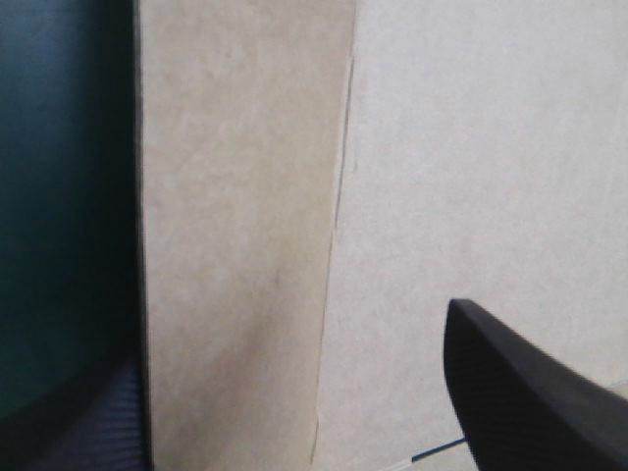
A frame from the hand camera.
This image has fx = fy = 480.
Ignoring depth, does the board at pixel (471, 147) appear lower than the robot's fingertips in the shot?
no
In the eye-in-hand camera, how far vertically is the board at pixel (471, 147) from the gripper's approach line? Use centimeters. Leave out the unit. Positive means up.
2.3
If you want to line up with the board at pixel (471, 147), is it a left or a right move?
right
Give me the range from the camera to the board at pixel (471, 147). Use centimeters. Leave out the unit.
21.0
